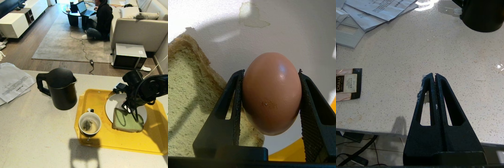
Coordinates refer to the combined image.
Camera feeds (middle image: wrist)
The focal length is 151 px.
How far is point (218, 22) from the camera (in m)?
0.101
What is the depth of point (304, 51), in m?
0.124
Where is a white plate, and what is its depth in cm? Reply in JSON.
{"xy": [292, 30], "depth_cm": 11.3}
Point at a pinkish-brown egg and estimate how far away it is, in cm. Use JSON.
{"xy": [271, 93], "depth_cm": 9.0}
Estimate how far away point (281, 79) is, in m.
0.092
